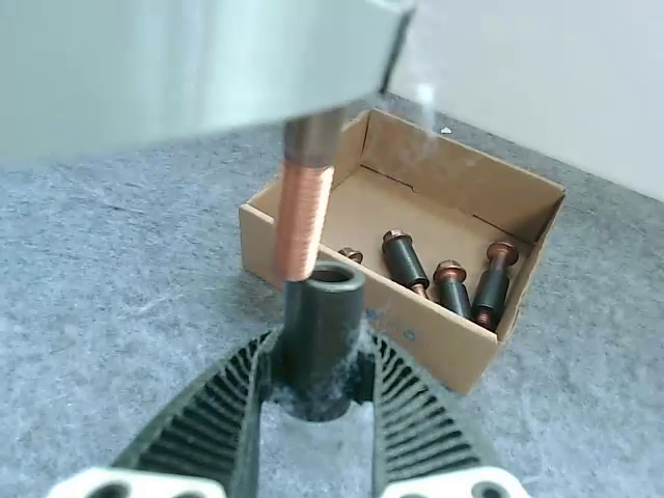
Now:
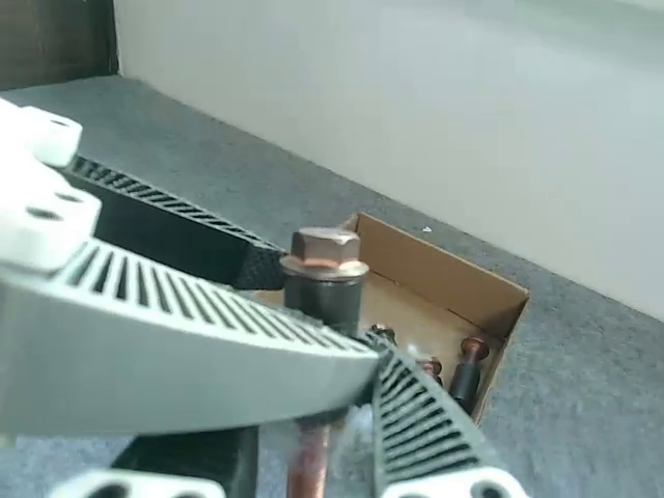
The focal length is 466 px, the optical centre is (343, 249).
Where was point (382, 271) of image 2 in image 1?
[398, 176]
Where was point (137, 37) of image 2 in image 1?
out of view
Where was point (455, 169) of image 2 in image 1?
[480, 57]
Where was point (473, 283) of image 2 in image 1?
[501, 182]
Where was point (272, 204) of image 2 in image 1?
hidden
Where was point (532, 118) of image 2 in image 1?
out of view
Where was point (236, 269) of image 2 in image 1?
moved
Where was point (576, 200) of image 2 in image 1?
[620, 86]
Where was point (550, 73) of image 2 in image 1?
out of view
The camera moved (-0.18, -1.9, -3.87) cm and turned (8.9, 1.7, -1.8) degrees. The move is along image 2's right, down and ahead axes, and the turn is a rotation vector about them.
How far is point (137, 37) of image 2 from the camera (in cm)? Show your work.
Match in image 1: out of view, so can't triangulate
Depth by eye ≈ 68.8 cm
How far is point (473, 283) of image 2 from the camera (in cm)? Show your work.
Match in image 1: (501, 182)
Lens distortion: small
Corrected for the turn = (501, 182) rotated by (-8.9, -1.7, 1.8) degrees = (485, 260)
Parallax in y = 260 - 283 = -23 px
Pixels from centre = 260 - 249 = 11 px
Depth = (focal length · move down - pixels from centre · move ahead) / parallax = (466 · (-1.9) - 11 · (-3.87)) / (-23) = (-885.4 - (-42.57)) / (-23) = -842.83 / (-23) = 36.6 cm
